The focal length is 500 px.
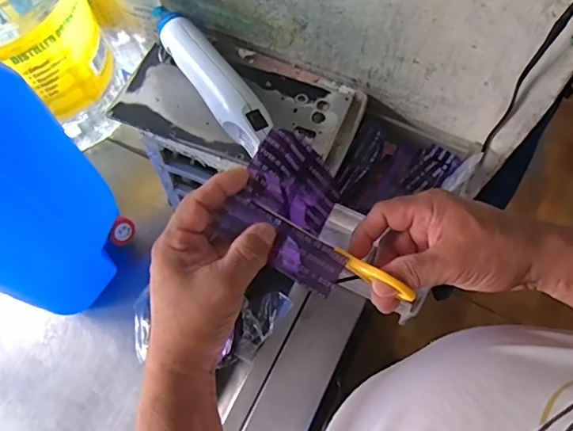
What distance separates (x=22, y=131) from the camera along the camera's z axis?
1.461ft

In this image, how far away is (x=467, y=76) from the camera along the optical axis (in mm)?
469

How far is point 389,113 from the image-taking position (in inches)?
22.15

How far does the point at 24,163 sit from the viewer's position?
0.456m

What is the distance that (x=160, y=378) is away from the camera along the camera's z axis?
0.313 metres

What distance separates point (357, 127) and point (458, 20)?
0.501 feet

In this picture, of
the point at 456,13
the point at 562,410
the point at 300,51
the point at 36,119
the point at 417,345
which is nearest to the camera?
the point at 562,410

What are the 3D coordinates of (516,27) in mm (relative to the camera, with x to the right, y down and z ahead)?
(185, -151, 402)

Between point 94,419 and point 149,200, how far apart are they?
0.320 metres

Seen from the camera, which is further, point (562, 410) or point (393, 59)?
point (393, 59)

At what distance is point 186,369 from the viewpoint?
0.316 meters

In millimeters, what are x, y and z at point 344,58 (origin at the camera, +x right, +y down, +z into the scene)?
(61, -165, 525)

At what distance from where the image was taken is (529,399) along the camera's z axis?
26.8cm

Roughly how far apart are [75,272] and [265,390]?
0.285 metres

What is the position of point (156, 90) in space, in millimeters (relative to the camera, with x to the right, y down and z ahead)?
(-144, -137, 551)

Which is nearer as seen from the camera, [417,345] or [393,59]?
[393,59]

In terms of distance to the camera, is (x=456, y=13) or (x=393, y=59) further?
(x=393, y=59)

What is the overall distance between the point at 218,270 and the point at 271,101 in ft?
0.900

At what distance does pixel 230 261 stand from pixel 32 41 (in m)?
0.446

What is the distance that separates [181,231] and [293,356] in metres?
0.392

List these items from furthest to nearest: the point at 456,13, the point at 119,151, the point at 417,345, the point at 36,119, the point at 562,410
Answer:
the point at 417,345
the point at 119,151
the point at 36,119
the point at 456,13
the point at 562,410

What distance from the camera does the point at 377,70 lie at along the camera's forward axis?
0.516 metres

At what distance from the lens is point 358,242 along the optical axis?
0.361 m
